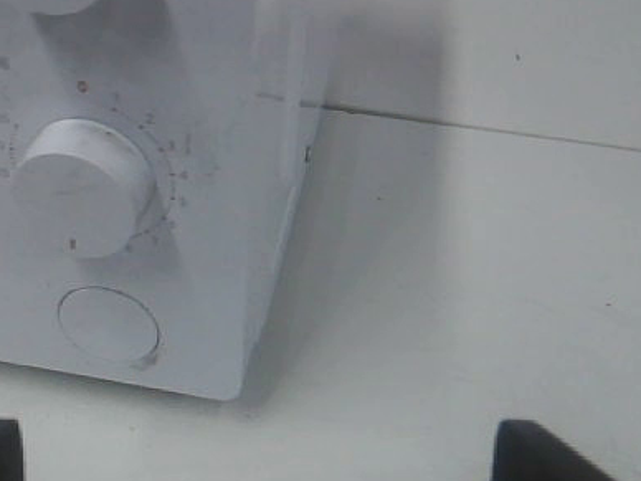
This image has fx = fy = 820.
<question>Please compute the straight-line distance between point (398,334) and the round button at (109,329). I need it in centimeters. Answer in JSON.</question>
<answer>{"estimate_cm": 13.1}</answer>
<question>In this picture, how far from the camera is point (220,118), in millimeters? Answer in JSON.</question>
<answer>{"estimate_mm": 221}</answer>
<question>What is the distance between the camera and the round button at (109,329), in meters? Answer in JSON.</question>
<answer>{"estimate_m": 0.278}</answer>
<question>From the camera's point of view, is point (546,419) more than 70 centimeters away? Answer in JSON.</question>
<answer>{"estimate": false}</answer>
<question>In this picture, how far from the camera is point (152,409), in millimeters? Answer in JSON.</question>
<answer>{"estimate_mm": 307}</answer>
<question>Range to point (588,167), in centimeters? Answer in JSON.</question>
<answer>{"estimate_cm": 47.5}</answer>
